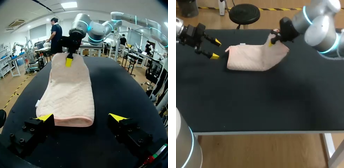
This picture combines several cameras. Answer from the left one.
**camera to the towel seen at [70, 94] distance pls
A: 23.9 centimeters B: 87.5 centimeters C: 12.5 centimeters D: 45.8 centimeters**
A

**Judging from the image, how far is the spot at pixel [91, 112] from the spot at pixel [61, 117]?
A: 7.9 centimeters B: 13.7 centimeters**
A

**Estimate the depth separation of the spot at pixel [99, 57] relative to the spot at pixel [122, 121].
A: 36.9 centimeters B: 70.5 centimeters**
B

